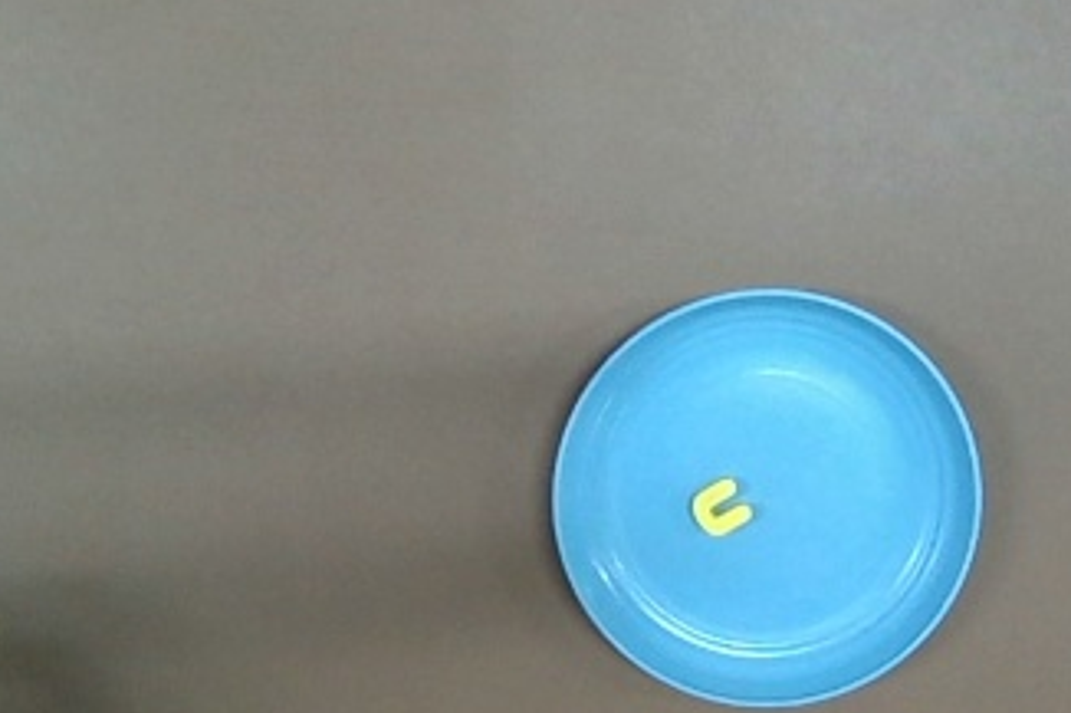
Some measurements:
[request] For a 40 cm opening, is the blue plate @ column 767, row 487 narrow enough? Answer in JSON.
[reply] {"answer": true}
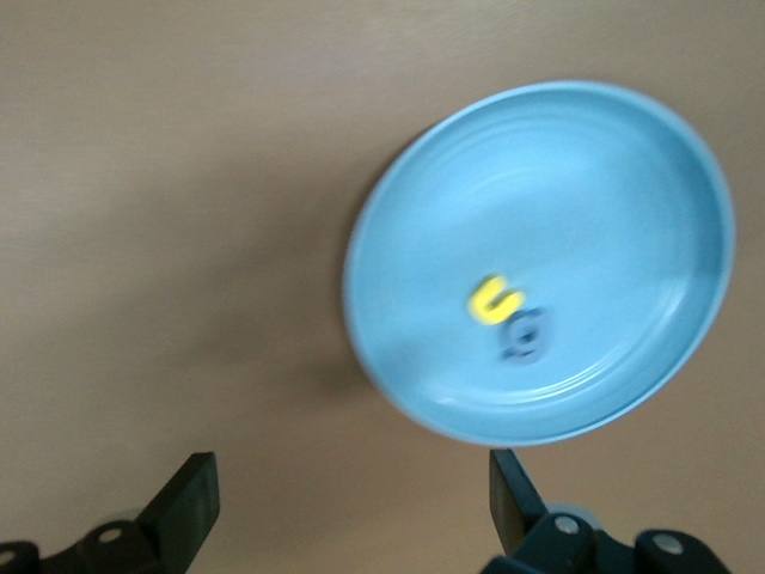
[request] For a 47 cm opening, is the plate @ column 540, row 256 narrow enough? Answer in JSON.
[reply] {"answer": true}
